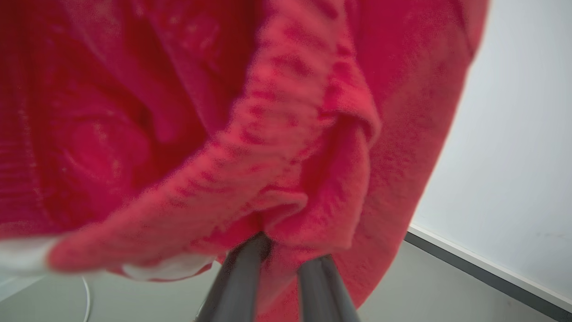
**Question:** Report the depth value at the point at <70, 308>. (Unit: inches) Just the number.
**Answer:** 14.1

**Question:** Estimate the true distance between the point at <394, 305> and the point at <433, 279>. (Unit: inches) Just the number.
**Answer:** 5.4

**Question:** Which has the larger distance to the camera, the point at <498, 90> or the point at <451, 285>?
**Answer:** point at <451, 285>

